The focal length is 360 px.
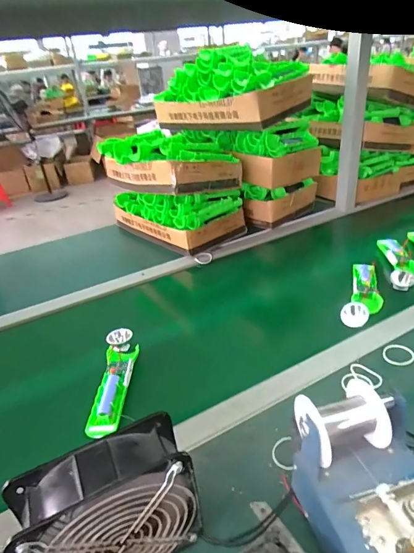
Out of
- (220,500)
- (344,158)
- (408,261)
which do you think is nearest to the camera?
(220,500)

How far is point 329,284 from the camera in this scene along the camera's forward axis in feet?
4.015

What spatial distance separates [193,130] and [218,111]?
220 mm

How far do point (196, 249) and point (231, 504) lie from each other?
633 millimetres

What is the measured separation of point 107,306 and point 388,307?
702 mm

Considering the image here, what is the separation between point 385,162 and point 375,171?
79 mm

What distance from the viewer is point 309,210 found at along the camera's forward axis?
44.98 inches

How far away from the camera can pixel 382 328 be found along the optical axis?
640 millimetres

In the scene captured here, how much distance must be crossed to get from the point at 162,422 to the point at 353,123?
0.980 meters

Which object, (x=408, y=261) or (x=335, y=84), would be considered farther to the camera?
(x=335, y=84)

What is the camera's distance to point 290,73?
91.5 cm

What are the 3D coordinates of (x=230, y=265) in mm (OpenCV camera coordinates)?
(69, -31, 1053)

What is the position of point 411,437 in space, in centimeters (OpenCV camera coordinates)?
(25.5, 20.0, 45.4)

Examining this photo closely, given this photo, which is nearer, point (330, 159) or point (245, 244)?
point (245, 244)

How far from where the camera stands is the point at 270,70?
0.918 meters

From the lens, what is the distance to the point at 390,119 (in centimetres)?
112.6

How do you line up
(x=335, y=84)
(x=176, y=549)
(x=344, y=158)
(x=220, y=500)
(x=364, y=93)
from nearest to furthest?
(x=176, y=549)
(x=220, y=500)
(x=364, y=93)
(x=344, y=158)
(x=335, y=84)

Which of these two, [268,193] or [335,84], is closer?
[268,193]

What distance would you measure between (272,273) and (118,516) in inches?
34.82

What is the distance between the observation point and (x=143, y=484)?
30.2cm

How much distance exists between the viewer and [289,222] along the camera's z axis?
1.105 meters

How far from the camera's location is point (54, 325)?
89.8 cm

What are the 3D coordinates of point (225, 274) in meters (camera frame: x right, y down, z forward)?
(0.054, -0.004, 1.053)
